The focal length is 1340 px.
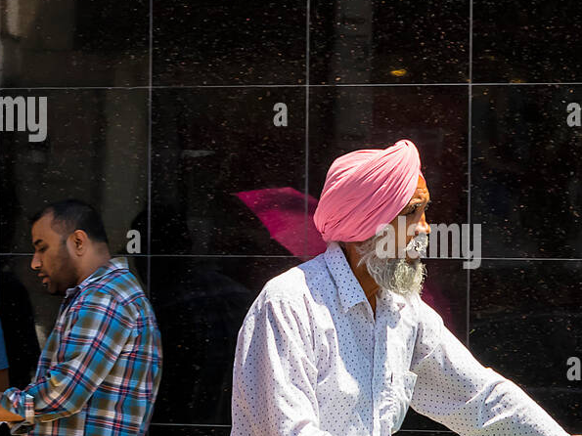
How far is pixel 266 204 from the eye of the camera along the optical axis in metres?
6.24

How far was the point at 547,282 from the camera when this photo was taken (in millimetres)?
5919

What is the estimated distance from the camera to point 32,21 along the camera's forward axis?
6555mm

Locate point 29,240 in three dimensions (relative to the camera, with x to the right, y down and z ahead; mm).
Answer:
(-1227, 112, 6494)

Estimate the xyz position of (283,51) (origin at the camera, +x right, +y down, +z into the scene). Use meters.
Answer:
(-0.03, -0.77, 6.25)

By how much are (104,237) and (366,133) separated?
4.51ft

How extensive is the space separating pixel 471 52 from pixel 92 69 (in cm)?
179

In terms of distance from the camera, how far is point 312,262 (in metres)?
3.63

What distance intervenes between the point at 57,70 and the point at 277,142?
1.12 metres

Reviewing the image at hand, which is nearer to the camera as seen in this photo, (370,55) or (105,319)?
(105,319)

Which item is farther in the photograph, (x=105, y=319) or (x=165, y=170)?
(x=165, y=170)

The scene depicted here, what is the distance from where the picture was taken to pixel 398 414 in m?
3.61

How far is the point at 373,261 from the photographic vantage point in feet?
11.8

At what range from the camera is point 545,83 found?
596cm

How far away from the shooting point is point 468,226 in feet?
19.7

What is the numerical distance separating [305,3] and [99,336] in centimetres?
213

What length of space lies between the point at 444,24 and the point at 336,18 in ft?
1.63

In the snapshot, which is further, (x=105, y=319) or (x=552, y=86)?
(x=552, y=86)

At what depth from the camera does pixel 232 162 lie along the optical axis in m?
6.29

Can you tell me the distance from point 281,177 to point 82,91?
1044 millimetres

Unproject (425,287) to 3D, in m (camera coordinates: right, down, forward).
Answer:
(0.62, 0.32, 6.09)
